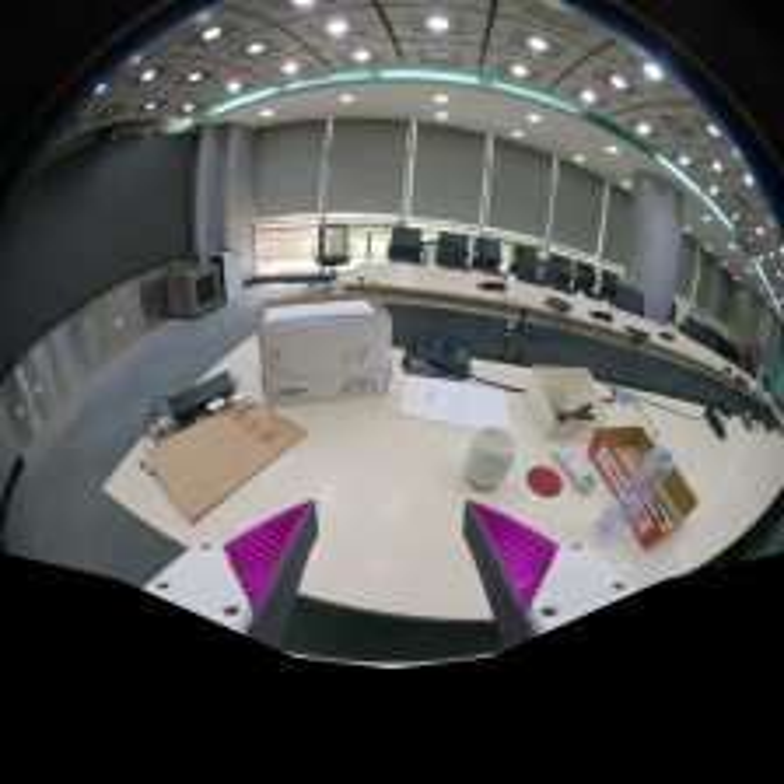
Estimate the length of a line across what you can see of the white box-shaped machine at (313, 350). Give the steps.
Physical size ≈ 31.0 cm
Edge pixels: (260, 350), (390, 350)
Apparent size = 390 − 260 = 130 px
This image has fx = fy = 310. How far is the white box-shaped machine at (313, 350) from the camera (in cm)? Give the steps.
Distance = focal length × physical size / apparent size = 310 × 31.0 / 130 = 73.9 cm
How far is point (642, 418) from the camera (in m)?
0.824
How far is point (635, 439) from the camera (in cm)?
68.5
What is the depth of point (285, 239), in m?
4.650
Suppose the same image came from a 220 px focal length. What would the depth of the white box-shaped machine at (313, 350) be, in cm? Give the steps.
Distance = focal length × physical size / apparent size = 220 × 31.0 / 130 = 52.5 cm
